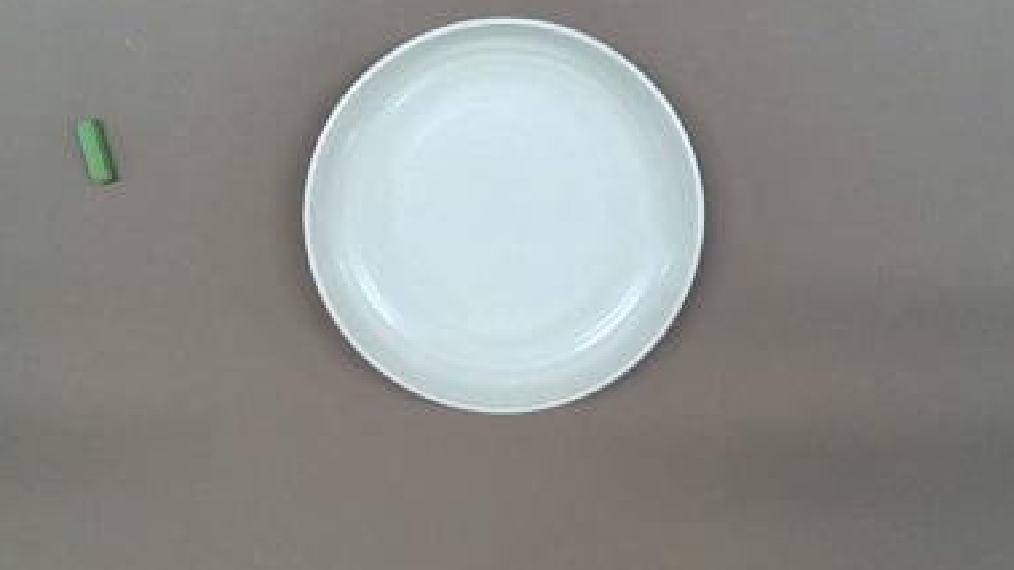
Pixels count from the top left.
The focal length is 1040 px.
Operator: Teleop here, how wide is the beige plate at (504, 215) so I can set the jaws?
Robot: Approximately 8 inches.
